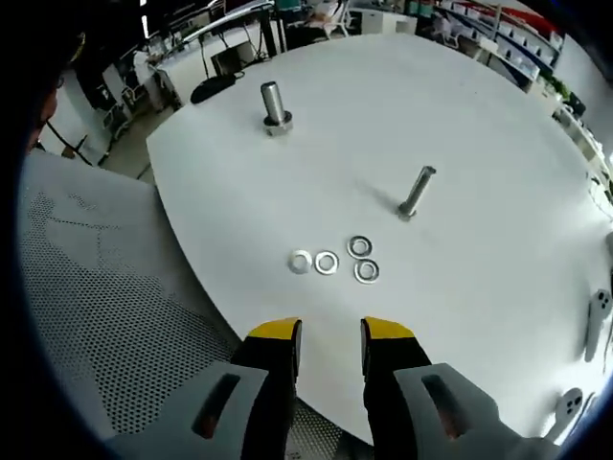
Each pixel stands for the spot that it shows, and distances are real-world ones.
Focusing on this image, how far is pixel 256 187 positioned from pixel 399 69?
1.289 feet

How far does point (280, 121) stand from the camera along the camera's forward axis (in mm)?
207

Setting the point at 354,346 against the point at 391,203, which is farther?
the point at 391,203

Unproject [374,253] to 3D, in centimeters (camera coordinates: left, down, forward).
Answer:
(-4.1, 1.8, 15.3)

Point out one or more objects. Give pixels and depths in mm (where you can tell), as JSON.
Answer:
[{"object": "white tabletop", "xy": [498, 144]}, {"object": "threaded stud", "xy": [417, 192], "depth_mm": 133}, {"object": "thicker bolt", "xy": [274, 105], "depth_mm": 187}]

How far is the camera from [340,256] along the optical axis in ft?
0.506

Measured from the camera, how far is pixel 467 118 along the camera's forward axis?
0.747ft

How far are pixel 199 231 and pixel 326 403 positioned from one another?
18.8 centimetres

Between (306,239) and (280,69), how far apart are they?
1.301ft

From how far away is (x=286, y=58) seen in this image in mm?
362

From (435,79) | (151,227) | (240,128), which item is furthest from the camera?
(435,79)

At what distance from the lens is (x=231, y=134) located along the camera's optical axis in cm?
23.4

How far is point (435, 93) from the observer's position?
0.259 m

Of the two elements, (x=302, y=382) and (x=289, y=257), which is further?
(x=289, y=257)

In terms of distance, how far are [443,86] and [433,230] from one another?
0.346 metres

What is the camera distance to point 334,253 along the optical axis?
0.511 ft

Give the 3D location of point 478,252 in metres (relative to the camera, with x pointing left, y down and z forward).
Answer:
(-0.142, 0.020, 0.144)

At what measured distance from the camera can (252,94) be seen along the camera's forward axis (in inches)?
11.13
